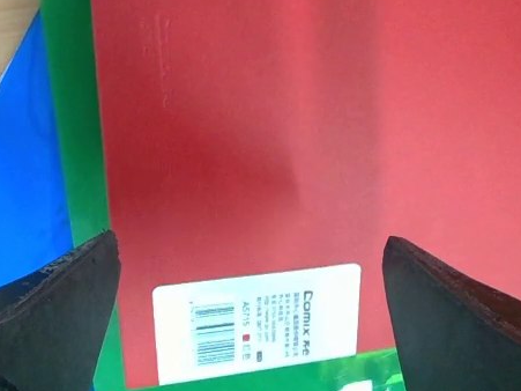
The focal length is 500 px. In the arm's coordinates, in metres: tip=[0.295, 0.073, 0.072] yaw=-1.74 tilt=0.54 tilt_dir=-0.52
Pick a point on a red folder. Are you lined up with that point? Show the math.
Red folder: at (434, 74)
Spot straight below the gripper: (228, 192)
Offset right in the image ≈ 0.080 m
Offset up in the image ≈ 0.041 m
Image right, in the arm's axes = (cos(yaw), sin(yaw)) = (cos(-1.74), sin(-1.74)) = (-0.168, -0.986)
Image up, in the arm's axes = (-sin(yaw), cos(yaw)) = (0.986, -0.168)
Move = offset right × image right + offset up × image up = 0.080 × (-0.168, -0.986) + 0.041 × (0.986, -0.168) = (0.027, -0.086) m
Target = tip + move = (0.295, 0.073) + (0.027, -0.086) = (0.322, -0.013) m
Length of the move = √(0.027² + (-0.086)²) = 0.090 m
Lined up (within 0.02 m)? 0.090 ≥ 0.02, so no
